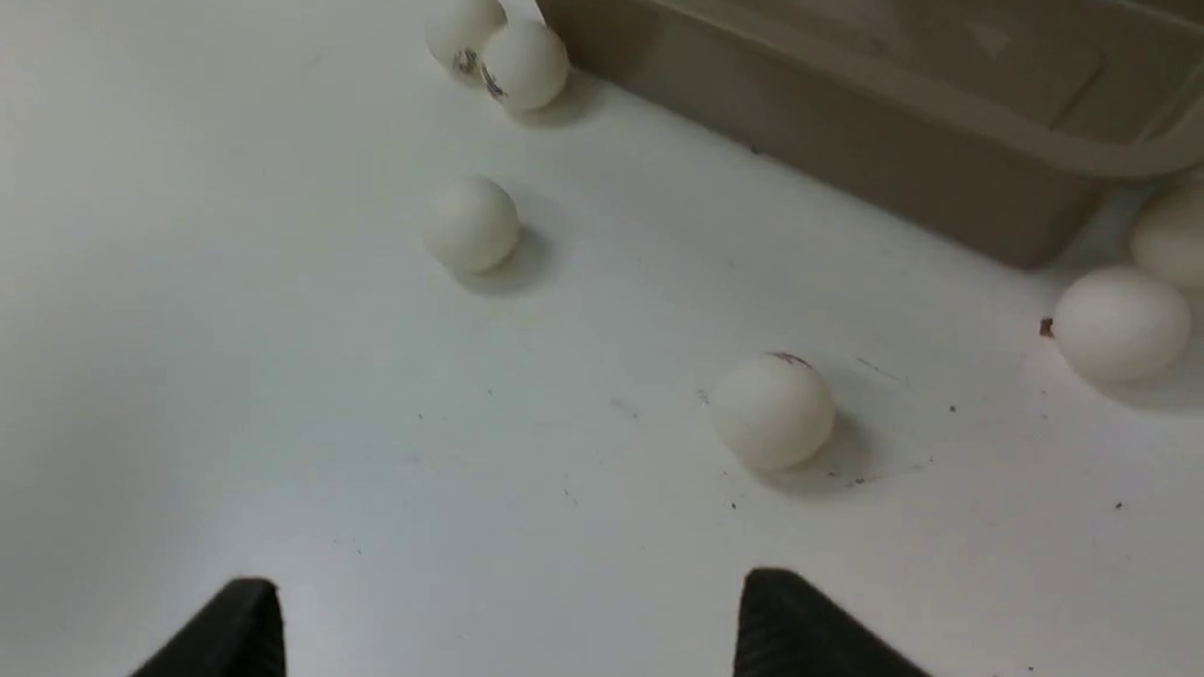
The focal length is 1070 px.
Determine whether the white table tennis ball at x=771, y=396 is wider than 2 centimeters.
Options: No | Yes

Yes

